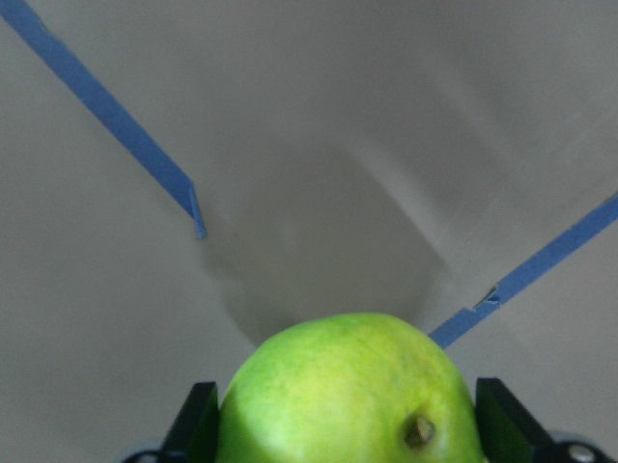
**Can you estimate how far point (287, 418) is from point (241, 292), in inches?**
2.8

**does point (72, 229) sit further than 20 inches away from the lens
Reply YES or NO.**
NO

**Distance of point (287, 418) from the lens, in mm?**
120

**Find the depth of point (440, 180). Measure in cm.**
17.3

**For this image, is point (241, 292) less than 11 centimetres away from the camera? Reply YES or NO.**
NO

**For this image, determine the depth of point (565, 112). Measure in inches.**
6.6

